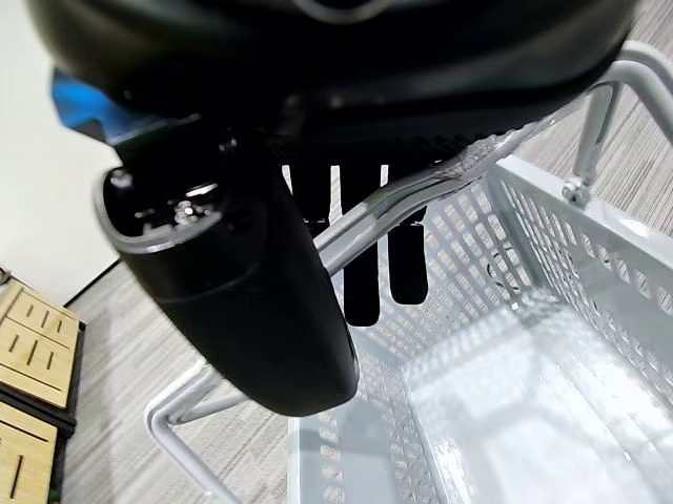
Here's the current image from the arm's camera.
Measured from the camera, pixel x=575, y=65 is 5.3 cm away.
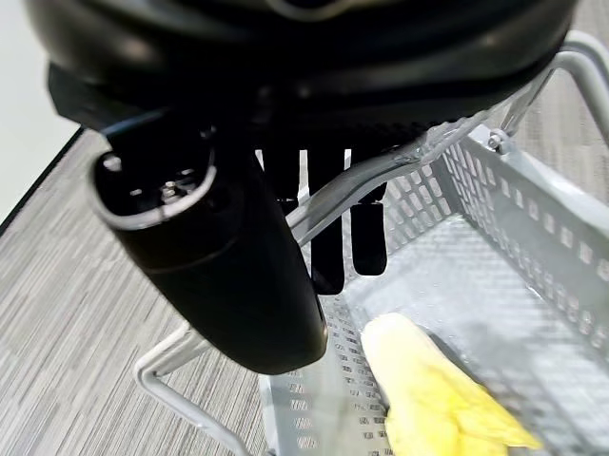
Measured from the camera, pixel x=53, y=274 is 149.2 cm away.
